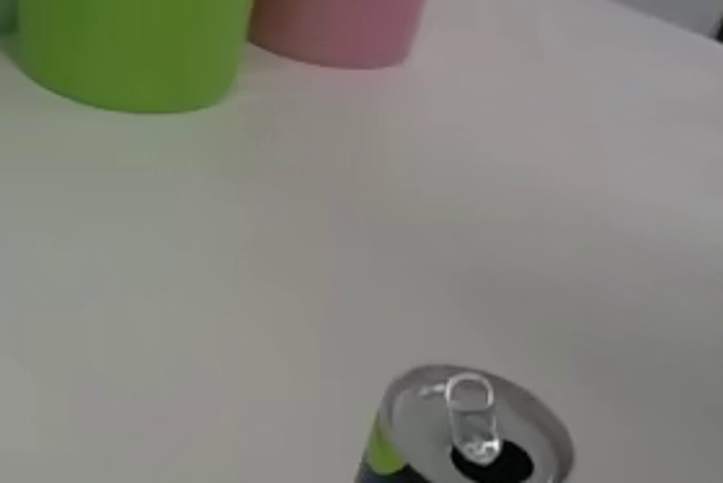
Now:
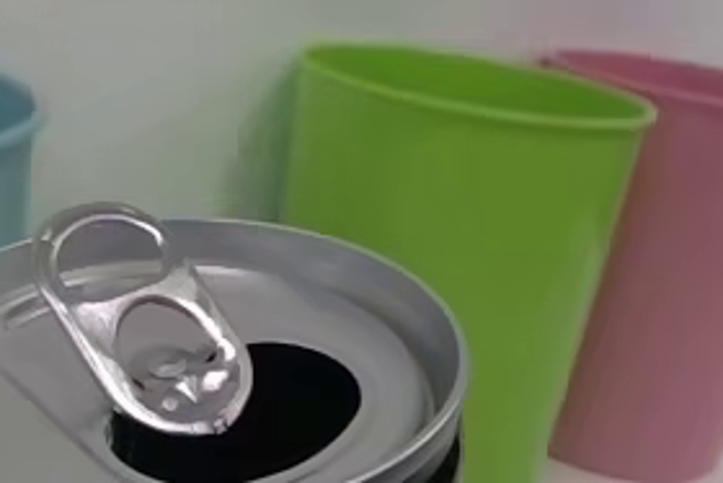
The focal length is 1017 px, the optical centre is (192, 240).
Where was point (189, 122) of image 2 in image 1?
out of view
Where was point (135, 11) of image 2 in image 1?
out of view
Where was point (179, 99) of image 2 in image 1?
out of view
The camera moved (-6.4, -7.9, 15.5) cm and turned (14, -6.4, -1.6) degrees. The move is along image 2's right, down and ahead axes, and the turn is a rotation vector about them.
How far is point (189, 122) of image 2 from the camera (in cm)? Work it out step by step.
In image 1: out of view, so can't triangulate
Estimated depth ~ 48.7 cm
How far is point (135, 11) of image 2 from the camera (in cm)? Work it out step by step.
In image 1: out of view, so can't triangulate
Estimated depth ~ 45.2 cm
